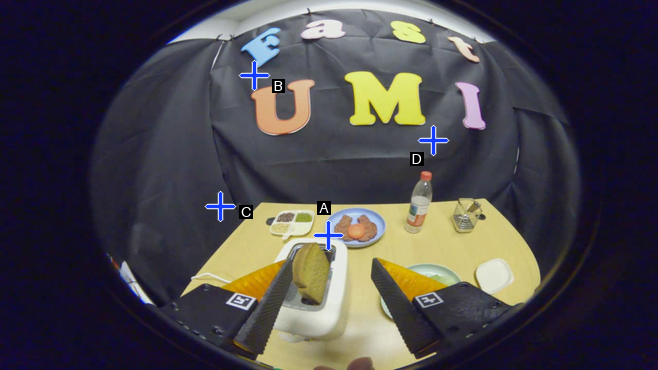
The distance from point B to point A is 970 mm.
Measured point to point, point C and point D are 1191 mm apart.
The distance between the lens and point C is 764 mm.
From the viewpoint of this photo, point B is 599 mm away.
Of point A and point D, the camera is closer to point A.
